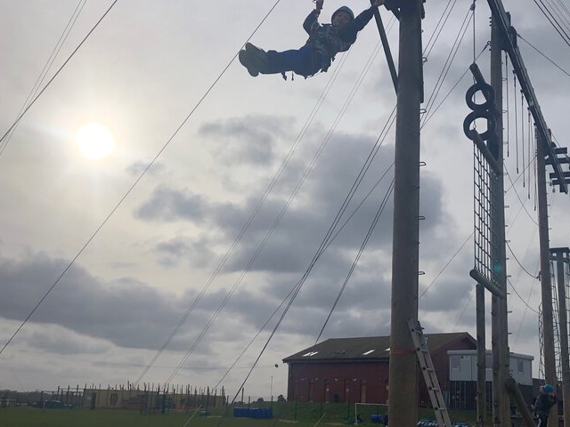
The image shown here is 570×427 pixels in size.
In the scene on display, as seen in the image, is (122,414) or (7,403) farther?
(7,403)

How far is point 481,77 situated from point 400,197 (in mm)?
5132

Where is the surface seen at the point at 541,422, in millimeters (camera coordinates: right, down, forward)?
(5567, 4560, 14098)

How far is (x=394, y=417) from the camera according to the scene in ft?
26.5

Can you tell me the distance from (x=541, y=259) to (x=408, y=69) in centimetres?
1374

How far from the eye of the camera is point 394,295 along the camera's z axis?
8384mm

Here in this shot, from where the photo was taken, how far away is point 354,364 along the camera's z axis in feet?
163

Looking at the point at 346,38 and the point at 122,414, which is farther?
the point at 122,414

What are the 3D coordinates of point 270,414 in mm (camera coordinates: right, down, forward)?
(-975, 13418, 43428)

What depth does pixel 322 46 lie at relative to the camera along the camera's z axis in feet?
33.7

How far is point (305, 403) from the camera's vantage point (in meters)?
48.6

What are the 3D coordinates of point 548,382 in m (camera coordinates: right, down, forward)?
(7.80, 5.03, 19.20)

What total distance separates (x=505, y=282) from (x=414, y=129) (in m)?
4.62

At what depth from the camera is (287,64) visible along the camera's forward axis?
34.2 ft

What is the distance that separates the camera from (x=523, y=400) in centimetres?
1180

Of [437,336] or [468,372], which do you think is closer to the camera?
[468,372]

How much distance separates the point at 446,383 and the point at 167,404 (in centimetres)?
2188

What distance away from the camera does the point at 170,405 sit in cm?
5338

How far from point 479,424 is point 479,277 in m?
2.59

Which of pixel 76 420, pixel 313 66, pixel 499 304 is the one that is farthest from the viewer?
pixel 76 420

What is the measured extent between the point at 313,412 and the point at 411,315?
3846 cm

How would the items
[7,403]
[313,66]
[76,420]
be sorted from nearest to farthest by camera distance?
1. [313,66]
2. [76,420]
3. [7,403]

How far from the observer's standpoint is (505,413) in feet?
39.1
